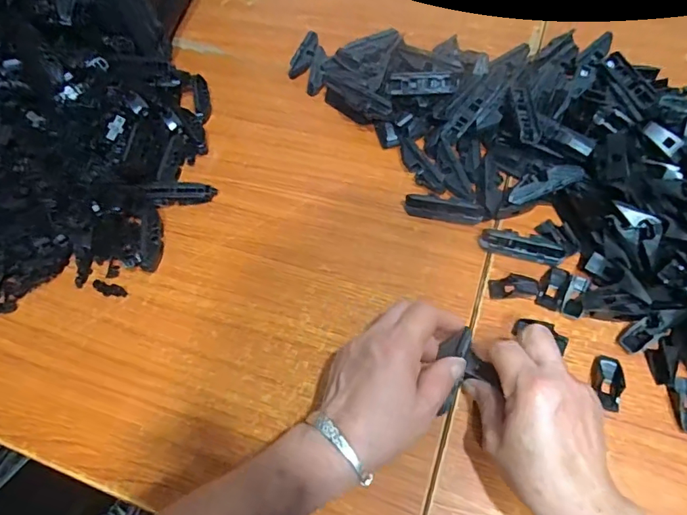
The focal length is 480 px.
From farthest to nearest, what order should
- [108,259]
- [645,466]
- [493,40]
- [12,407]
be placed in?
1. [493,40]
2. [108,259]
3. [12,407]
4. [645,466]

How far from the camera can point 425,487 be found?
349mm

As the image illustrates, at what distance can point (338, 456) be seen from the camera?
29.6 centimetres

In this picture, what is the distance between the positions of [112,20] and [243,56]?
15.9 centimetres

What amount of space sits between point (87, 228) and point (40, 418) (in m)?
0.18

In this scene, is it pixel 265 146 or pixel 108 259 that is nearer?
pixel 108 259

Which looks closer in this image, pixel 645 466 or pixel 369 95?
pixel 645 466

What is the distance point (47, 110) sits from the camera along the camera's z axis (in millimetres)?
491

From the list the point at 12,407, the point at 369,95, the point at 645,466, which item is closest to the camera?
the point at 645,466

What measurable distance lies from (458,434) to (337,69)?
43.7 centimetres

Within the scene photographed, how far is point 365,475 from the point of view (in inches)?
11.91

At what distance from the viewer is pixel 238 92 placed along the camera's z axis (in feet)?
1.98

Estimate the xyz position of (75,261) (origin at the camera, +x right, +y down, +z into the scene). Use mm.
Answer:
(-268, 4, 481)

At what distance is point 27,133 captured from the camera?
0.48 metres

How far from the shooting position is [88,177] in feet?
1.55

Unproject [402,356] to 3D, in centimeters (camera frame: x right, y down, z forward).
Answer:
(4.0, 6.6, 32.2)

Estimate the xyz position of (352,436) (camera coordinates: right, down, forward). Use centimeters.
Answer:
(0.6, 11.2, 30.2)

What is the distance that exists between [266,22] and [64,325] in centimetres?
48.9

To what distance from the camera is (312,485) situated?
11.35 inches

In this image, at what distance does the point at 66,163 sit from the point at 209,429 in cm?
29.1

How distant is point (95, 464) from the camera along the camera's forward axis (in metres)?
0.38

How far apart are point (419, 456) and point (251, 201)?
0.972 ft

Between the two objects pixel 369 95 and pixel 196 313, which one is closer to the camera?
pixel 196 313
